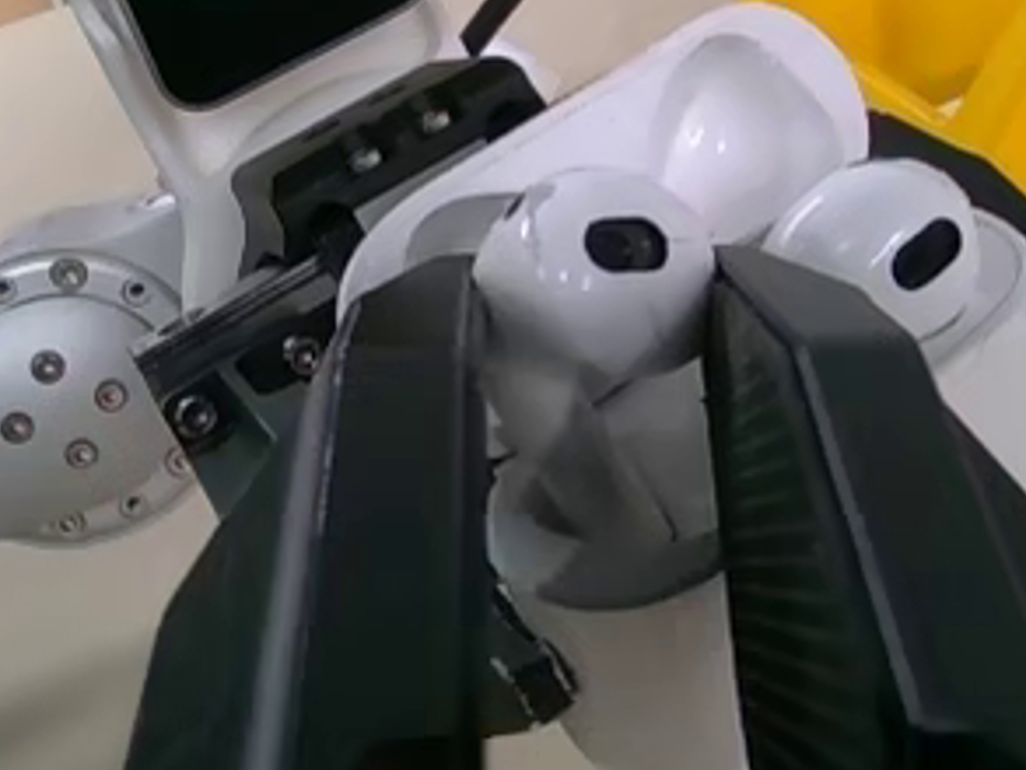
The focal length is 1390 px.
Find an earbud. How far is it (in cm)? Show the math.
Location: (880, 225)
Edge pixels: (818, 189), (978, 283)
Size in pixels = √((978 - 818)² + (283 - 189)²) = 186 px
True size ≈ 1.6 cm
Depth = focal length × true size / size in pixels = 1390 × 1.6 / 186 = 12.0 cm
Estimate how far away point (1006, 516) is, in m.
0.068
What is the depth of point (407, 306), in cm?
8.8
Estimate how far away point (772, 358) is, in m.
0.080
